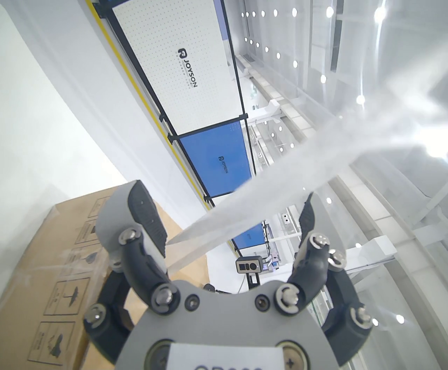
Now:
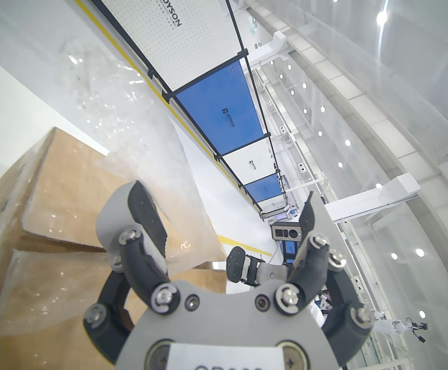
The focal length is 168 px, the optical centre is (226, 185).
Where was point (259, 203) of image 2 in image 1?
[241, 250]
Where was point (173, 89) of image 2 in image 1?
[178, 133]
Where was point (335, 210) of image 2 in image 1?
hidden
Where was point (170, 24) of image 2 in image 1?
[188, 84]
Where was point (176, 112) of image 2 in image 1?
[177, 153]
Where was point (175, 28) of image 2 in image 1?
[191, 88]
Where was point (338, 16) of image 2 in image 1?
[325, 94]
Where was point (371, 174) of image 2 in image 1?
[351, 233]
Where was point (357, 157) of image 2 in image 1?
[337, 215]
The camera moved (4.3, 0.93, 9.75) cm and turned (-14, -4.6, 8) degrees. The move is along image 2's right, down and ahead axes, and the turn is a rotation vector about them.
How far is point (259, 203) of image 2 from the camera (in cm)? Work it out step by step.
Same point in image 1: (241, 250)
Lens distortion: small
With the camera's turn undone = (241, 250) rotated by (14, 4.6, -8) degrees = (259, 203)
Shift in x = 259 - 259 = 0 px, too small to triangulate
Depth ≈ 521.0 cm
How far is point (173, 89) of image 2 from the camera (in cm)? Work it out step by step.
Same point in image 1: (178, 133)
Lens distortion: small
With the camera's turn undone = (178, 133) rotated by (14, 4.6, -8) degrees = (178, 93)
Shift in x = 178 - 173 = 5 px, too small to triangulate
Depth ≈ 205.8 cm
